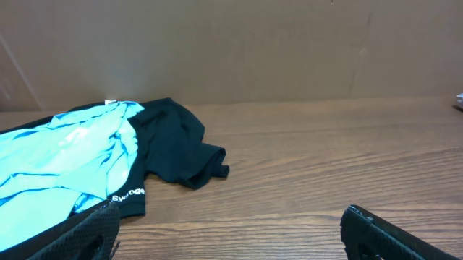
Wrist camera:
What's the spacing between the jaw tips and the blue shirt located at (58, 156)?
0.387 m

The black shirt located at (173, 151), relative to the gripper: left side or right side?
left

I want to know how far the black shirt located at (173, 151) is from the camera.
0.395 m

